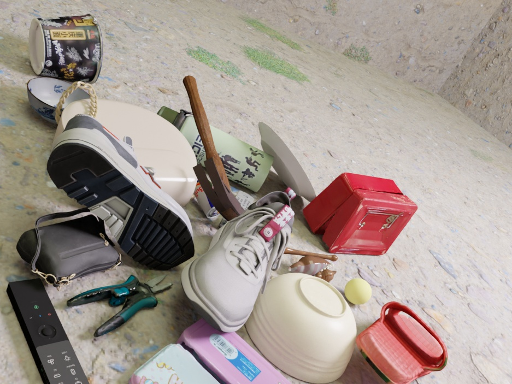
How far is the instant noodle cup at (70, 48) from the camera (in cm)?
97.7
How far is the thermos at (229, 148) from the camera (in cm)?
93.3
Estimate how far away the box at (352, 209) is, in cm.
91.4
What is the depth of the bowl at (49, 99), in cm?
85.4
